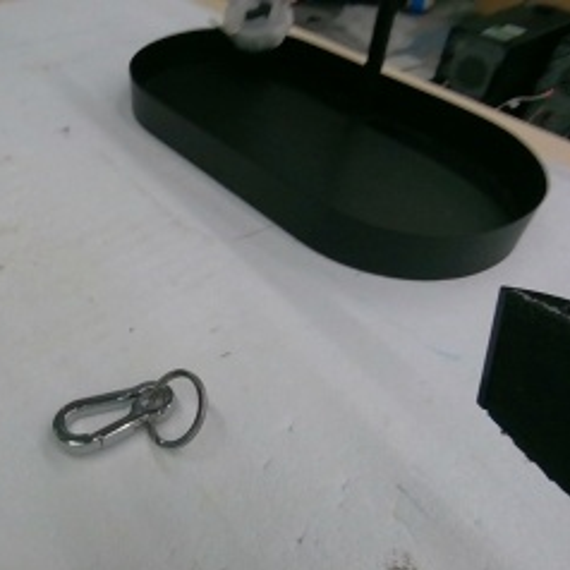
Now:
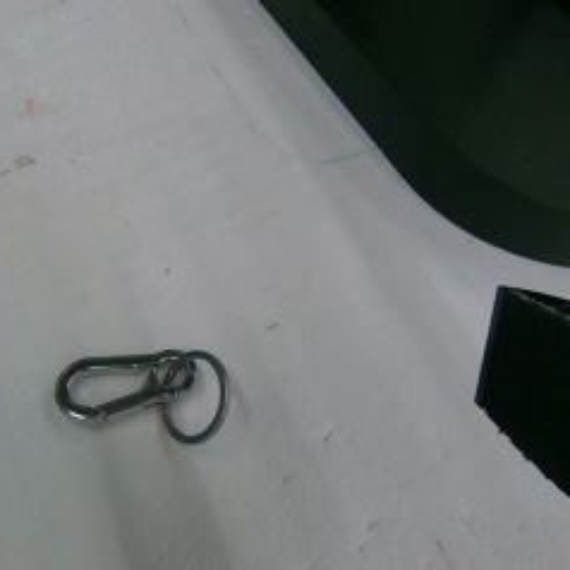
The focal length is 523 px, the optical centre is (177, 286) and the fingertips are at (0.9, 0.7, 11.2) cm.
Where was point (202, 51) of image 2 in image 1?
[126, 179]
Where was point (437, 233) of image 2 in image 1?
[333, 272]
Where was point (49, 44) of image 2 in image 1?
[1, 187]
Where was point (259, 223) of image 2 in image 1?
[198, 285]
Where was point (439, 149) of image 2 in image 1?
[319, 210]
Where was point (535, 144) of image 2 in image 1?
[386, 208]
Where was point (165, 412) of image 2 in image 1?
[151, 430]
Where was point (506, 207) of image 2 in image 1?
[376, 240]
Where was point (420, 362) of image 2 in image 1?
[346, 360]
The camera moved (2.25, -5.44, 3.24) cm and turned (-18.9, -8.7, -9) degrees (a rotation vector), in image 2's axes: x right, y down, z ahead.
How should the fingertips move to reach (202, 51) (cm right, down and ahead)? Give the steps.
In image 1: (126, 179)
Lens distortion: small
Corrected for the turn = (126, 179) rotated by (18.9, 8.7, 9) degrees = (239, -22)
Parallax in y = -22 - 51 = -73 px
Pixels from centre = -22 - 286 = -308 px
Depth = (focal length * move down - pixels from centre * move ahead) / parallax = (523 * (-5.44) - (-308) * 3.24) / (-73) = (-2845.12 - (-997.92)) / (-73) = -1847.2 / (-73) = 25.3 cm
Right of the camera = (x - centre x) * depth / focal length = (202 - 177) * 25.3 / 523 = 1.2 cm
Down from the camera = (y - centre y) * depth / focal length = (51 - 286) * 25.3 / 523 = -11.4 cm
Offset = (right, down, depth) - fingertips = (1.2, -11.4, 25.3) - (0.9, 0.7, 11.2) = (0.3, -12.1, 14.1) cm
Is that point where the fingertips would close? no
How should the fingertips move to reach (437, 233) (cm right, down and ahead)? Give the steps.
In image 1: (333, 272)
Lens distortion: small
Corrected for the turn = (333, 272) rotated by (18.9, 8.7, 9) degrees = (452, 120)
Parallax in y = 120 - 233 = -113 px
Pixels from centre = 120 - 286 = -166 px
Depth = (focal length * move down - pixels from centre * move ahead) / parallax = (523 * (-5.44) - (-166) * 3.24) / (-113) = (-2845.12 - (-537.84)) / (-113) = -2307.28 / (-113) = 20.4 cm
Right of the camera = (x - centre x) * depth / focal length = (437 - 177) * 20.4 / 523 = 10.1 cm
Down from the camera = (y - centre y) * depth / focal length = (233 - 286) * 20.4 / 523 = -2.1 cm
Offset = (right, down, depth) - fingertips = (10.1, -2.1, 20.4) - (0.9, 0.7, 11.2) = (9.2, -2.8, 9.2) cm
Is that point where the fingertips would close? no
